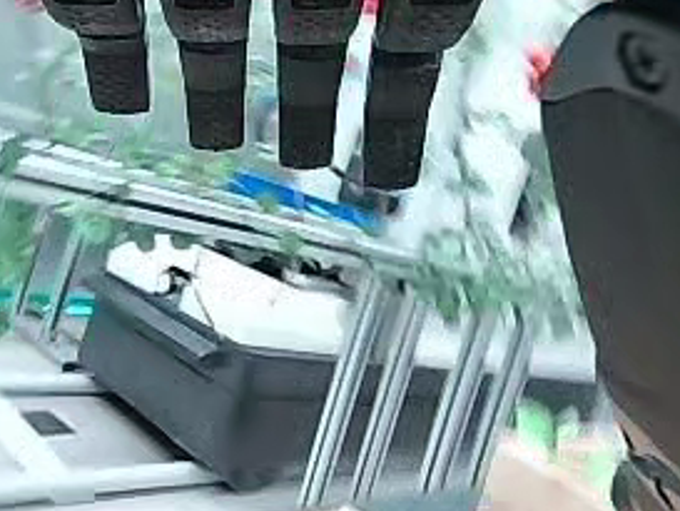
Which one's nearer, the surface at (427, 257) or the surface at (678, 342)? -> The surface at (678, 342)
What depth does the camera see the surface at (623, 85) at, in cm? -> 6.8 centimetres
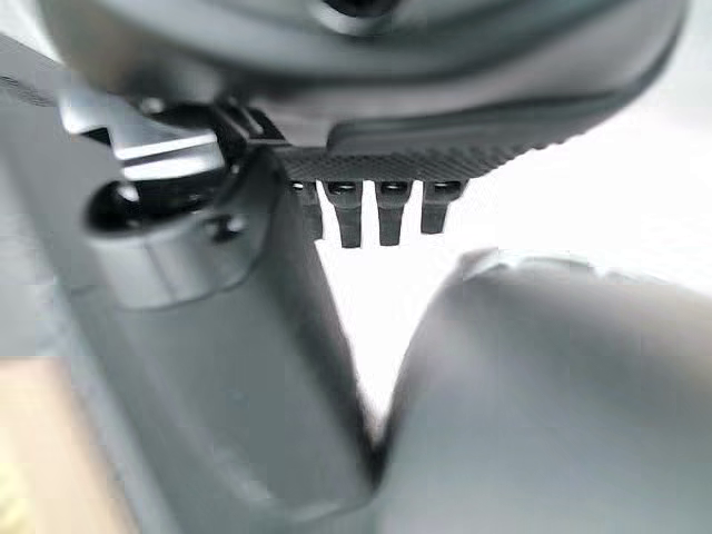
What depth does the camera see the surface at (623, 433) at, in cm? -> 6.3 centimetres
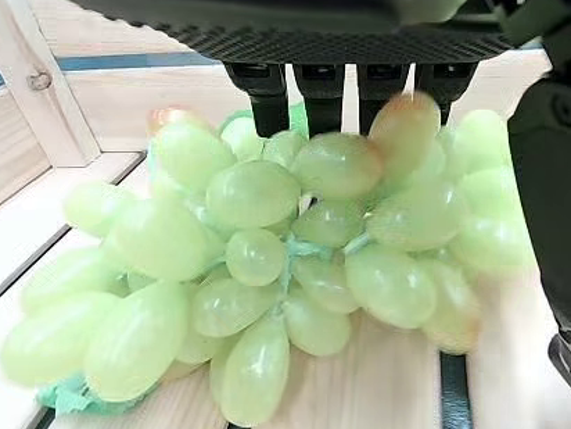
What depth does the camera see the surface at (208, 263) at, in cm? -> 13.4 centimetres
